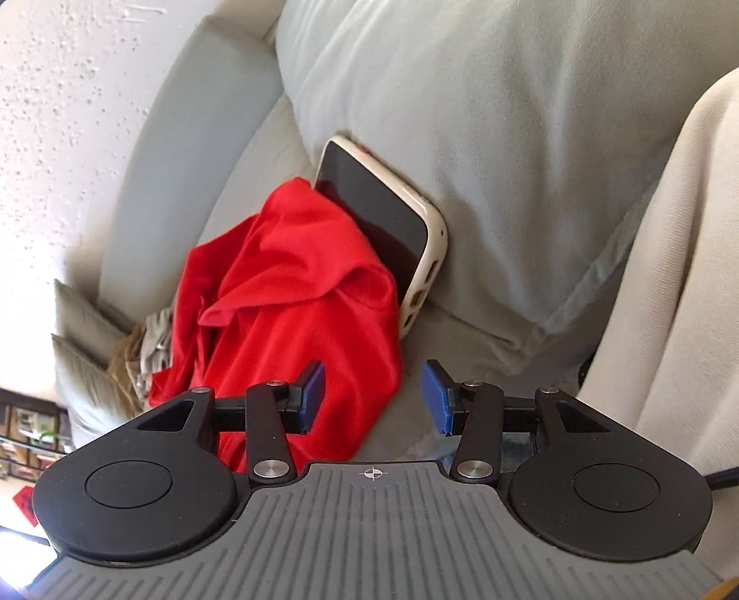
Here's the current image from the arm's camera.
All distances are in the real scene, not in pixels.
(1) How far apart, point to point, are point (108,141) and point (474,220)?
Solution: 0.950 metres
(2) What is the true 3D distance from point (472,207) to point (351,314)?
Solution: 0.098 metres
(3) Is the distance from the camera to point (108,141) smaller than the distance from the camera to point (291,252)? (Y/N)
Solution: N
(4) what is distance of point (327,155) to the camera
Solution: 0.266 metres
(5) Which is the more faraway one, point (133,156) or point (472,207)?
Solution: point (133,156)
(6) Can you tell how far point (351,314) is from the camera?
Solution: 0.211 metres
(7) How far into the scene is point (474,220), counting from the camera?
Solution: 0.157 metres
